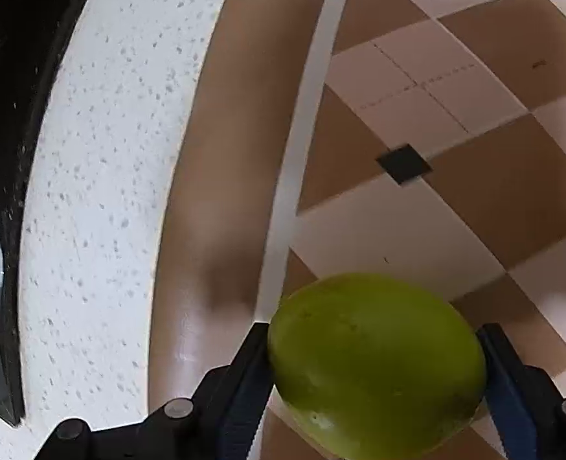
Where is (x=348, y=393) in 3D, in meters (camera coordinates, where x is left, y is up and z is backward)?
(-0.013, -0.037, -0.083)

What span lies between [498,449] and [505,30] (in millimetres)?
166

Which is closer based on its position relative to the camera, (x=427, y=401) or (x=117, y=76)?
(x=427, y=401)

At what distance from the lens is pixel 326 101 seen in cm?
13.7

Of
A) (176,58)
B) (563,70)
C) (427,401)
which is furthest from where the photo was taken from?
(176,58)

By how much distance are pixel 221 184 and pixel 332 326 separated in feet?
0.249

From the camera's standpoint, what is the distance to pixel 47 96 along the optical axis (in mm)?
168

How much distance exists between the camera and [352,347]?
8.5 centimetres

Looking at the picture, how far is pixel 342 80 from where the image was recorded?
135 millimetres

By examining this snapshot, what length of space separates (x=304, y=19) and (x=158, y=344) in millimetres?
139

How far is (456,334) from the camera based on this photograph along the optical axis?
0.086 m

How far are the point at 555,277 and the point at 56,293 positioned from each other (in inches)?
8.33

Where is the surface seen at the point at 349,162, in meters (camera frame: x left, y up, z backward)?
(-0.023, 0.023, -0.135)

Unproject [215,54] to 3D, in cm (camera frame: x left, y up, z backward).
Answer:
(2.9, 6.9, -14.6)

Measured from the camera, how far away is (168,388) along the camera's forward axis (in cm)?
15.0

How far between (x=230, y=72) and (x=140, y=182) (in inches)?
2.18

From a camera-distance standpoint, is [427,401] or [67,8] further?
[67,8]

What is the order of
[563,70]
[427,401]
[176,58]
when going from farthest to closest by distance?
[176,58] → [563,70] → [427,401]

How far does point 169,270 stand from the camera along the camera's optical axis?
149 mm

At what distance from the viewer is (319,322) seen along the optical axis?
0.091 metres

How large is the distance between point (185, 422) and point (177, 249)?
8.5 cm

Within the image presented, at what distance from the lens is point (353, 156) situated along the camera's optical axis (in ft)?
0.441
